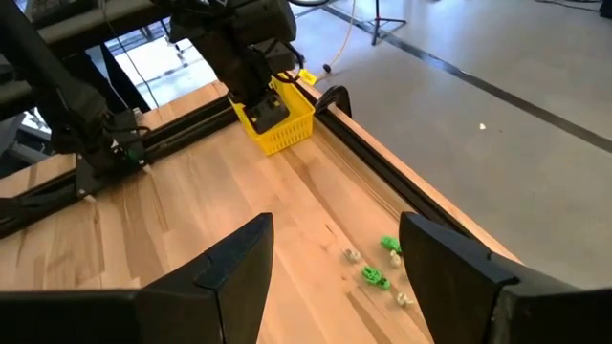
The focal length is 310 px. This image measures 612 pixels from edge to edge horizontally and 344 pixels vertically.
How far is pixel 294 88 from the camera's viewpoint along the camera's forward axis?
0.56m

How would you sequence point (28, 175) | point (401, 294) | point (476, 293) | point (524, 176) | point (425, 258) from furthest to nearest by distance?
point (524, 176), point (28, 175), point (401, 294), point (425, 258), point (476, 293)

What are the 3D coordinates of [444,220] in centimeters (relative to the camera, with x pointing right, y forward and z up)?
(16.1, 37.8, -6.0)

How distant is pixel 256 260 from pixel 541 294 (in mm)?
61

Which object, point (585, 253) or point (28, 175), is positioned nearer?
point (28, 175)

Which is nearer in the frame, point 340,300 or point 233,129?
point 340,300

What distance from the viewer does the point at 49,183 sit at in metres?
0.57

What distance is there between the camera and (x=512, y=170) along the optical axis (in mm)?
1425

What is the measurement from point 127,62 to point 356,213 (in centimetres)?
325.0

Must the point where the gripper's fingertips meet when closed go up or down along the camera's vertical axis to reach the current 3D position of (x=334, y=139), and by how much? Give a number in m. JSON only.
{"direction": "up", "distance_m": 0.074}

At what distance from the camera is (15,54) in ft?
1.27

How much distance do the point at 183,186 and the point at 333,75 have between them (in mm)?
1845

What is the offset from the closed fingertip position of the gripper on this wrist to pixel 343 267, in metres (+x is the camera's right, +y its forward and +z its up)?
(0.028, 0.271, -0.099)

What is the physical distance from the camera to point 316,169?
0.49 m

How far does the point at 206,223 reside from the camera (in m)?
0.46

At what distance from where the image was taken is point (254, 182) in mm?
497

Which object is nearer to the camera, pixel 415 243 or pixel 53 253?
pixel 415 243

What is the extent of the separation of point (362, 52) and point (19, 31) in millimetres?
2206

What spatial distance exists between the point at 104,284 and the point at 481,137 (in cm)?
167.7

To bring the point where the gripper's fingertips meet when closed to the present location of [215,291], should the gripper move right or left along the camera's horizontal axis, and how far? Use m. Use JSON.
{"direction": "left", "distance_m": 0.029}

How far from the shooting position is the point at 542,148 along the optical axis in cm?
147.4

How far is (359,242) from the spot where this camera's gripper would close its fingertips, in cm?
30.1

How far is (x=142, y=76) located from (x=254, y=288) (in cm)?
309.1

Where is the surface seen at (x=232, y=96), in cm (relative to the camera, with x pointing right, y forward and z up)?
(-11.8, 46.2, 11.1)

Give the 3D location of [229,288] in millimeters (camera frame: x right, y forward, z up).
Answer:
(-17, 64, -24)

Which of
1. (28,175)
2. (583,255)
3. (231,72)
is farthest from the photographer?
(583,255)

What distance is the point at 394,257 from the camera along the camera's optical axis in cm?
36.7
